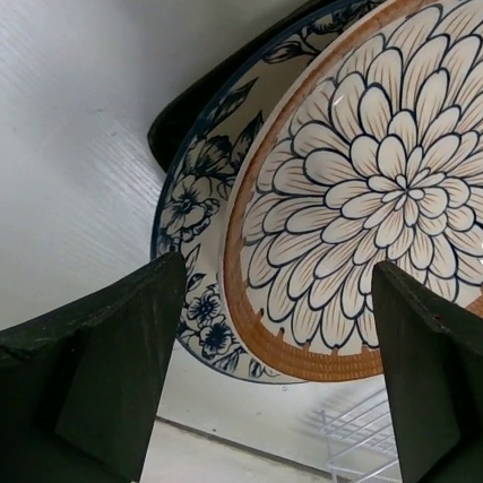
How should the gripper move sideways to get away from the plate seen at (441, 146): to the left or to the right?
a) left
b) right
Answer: a
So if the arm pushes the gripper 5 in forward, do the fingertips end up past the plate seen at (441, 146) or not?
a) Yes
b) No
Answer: a
